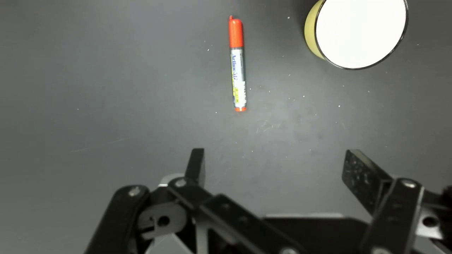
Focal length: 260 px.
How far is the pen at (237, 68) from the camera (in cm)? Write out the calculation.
Actual size ≈ 13.3 cm
Opposite edges: (235, 18), (240, 111)
Size in pixels = sqrt((240 - 235)^2 + (111 - 18)^2) = 93 px
Depth = focal length * actual size / size in pixels = 260 * 13.3 / 93 = 37.2 cm
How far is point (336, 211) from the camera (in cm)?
46.6
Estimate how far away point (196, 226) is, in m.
0.10
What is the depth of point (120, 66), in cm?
40.2
